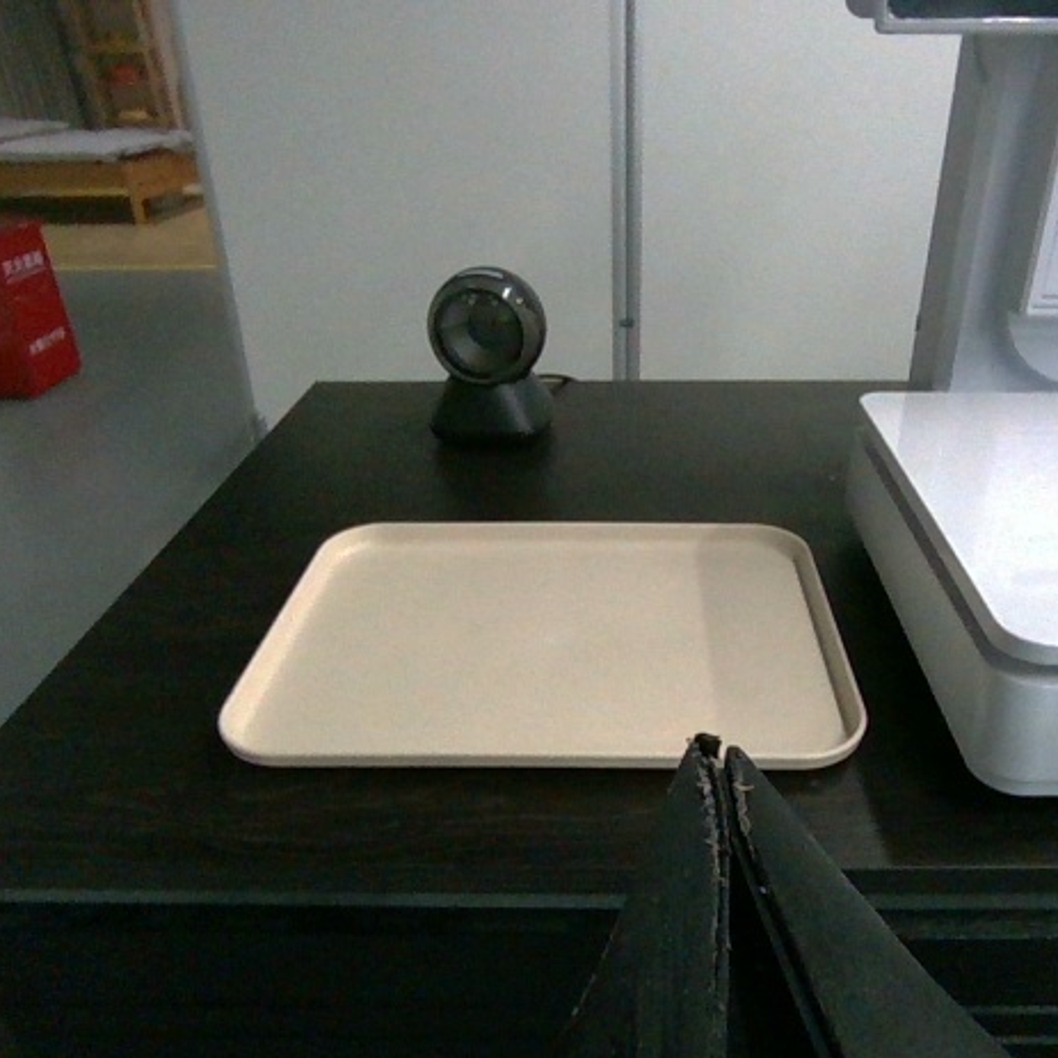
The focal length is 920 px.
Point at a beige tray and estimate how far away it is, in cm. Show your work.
Location: (494, 640)
Opposite edges: (261, 645), (839, 645)
Size in the image = 839 - 261 = 578 px
Physical size ≈ 30.2 cm
Depth = focal length * physical size / size in the image = 920 * 30.2 / 578 = 48.1 cm
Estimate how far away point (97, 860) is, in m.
0.37
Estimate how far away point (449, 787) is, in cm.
41.0
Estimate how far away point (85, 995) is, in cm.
40.5
